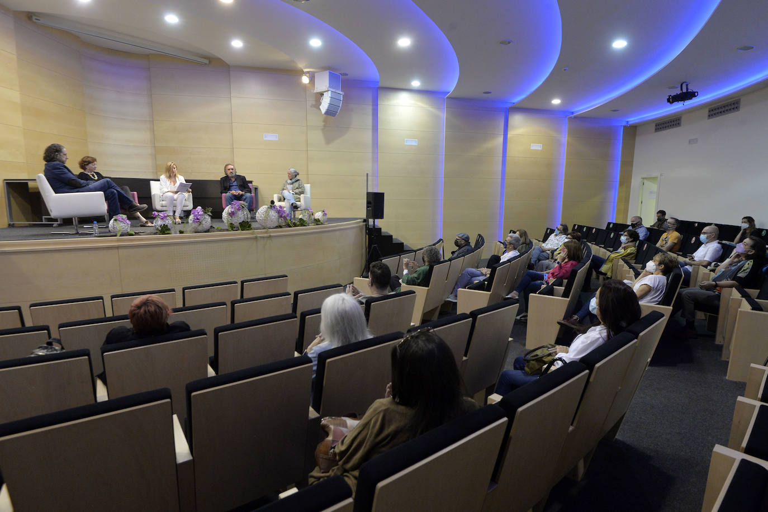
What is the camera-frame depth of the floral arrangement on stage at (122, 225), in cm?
447.3
